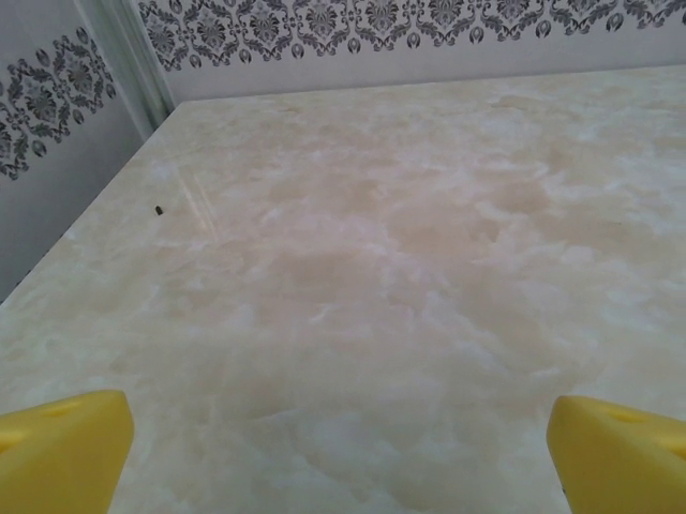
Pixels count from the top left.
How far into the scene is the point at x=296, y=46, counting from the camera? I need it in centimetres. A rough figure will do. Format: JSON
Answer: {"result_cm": 42}
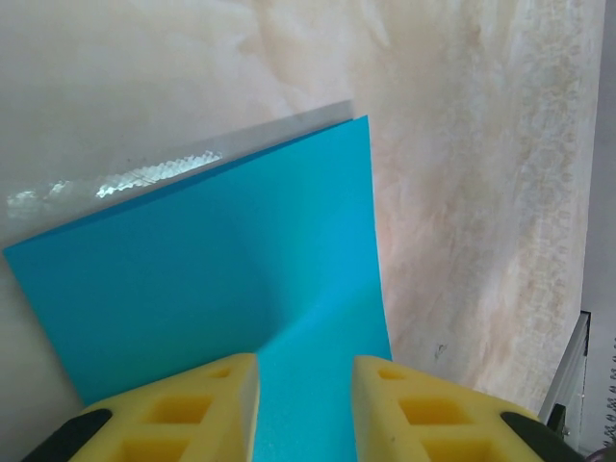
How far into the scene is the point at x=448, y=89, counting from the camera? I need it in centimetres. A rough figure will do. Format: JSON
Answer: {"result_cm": 16}
